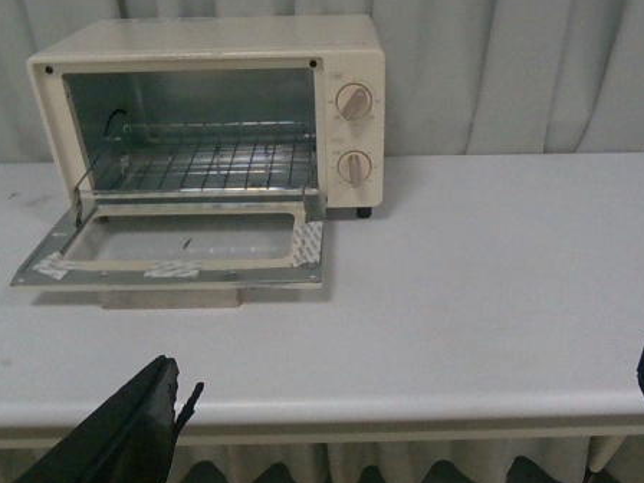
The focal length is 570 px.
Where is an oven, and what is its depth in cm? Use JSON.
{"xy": [210, 138], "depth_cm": 75.3}
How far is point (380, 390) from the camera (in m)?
0.449
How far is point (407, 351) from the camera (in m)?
0.483
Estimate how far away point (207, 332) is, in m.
0.501
